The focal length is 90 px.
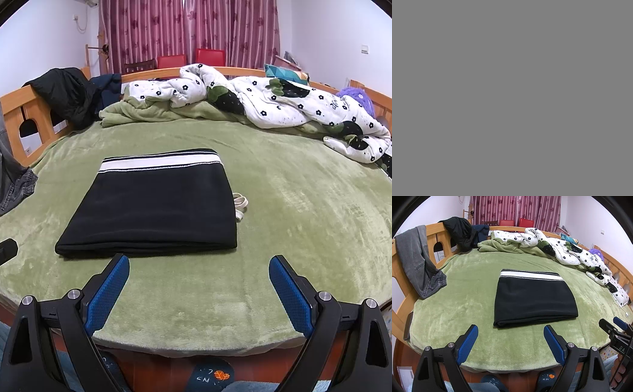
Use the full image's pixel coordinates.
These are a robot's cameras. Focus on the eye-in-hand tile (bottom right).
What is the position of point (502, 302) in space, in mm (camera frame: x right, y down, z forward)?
(-29, 5, 316)

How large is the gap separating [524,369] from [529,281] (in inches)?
13.11

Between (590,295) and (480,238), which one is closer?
(590,295)

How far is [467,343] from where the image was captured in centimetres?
7.7

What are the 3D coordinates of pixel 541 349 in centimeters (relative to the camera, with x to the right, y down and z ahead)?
(9.2, 14.4, 23.7)

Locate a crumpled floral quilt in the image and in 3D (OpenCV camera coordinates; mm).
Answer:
(565,248), at (548, -521, 708)

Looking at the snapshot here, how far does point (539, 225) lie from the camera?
173.5cm

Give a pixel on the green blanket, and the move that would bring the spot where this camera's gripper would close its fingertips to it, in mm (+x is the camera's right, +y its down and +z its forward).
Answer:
[467, 289], offset (-203, -86, 268)

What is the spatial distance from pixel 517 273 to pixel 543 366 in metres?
0.39

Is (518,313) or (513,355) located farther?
(518,313)

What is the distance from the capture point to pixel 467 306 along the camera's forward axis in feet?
1.07

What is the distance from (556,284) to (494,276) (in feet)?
1.04

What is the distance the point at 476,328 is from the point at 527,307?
214mm

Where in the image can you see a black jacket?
[459,232]

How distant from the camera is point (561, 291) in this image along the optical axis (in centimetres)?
36.3

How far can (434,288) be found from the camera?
0.37m

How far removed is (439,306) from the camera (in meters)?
0.31

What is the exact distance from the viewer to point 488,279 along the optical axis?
1.505 feet

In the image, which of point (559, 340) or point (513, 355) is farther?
point (513, 355)

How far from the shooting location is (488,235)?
90.9cm

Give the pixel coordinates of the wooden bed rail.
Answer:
[433,235]
